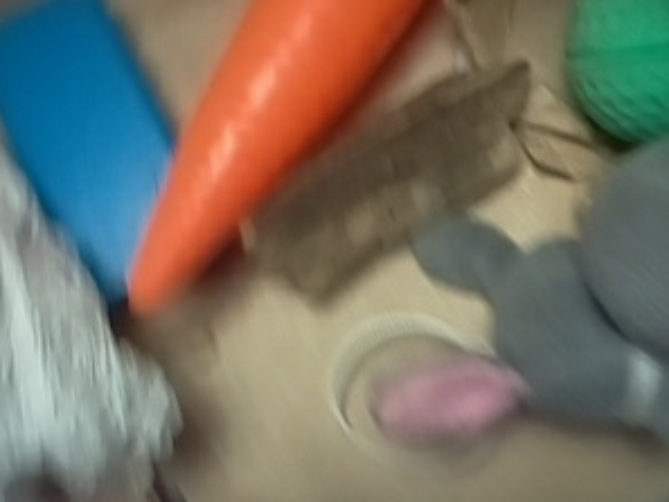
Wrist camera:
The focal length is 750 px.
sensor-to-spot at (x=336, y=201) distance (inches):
6
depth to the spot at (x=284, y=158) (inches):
6
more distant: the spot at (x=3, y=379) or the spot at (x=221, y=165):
spot at (x=221, y=165)
